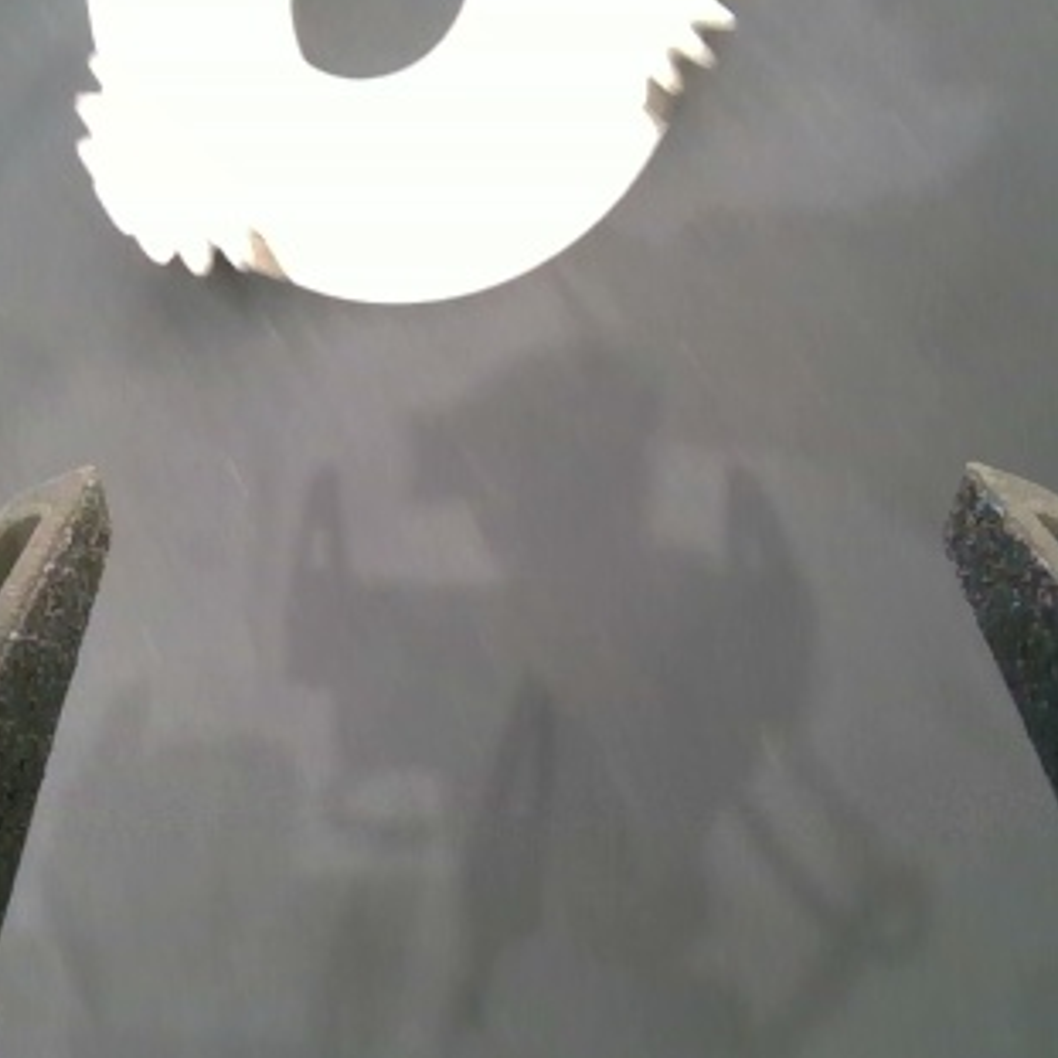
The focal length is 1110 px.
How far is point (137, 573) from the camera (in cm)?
29.8
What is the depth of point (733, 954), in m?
0.288
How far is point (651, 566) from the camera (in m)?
0.280
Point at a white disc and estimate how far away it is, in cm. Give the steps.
Pixel: (382, 144)
Edges: (83, 122), (665, 122)
Apparent size = 665 - 83 = 582 px
Real size ≈ 14.3 cm
Distance from the camera = focal length * real size / apparent size = 1110 * 14.3 / 582 = 27.3 cm
